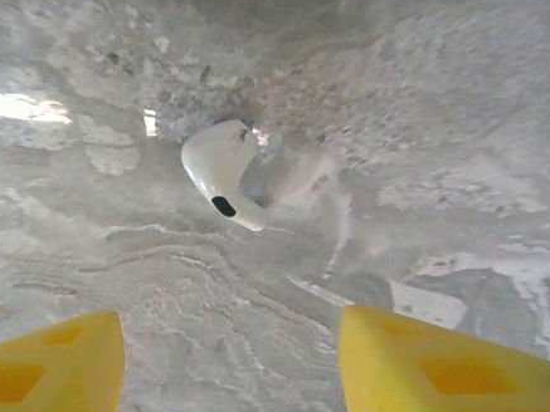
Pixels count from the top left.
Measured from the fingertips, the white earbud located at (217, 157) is 4 centimetres away.
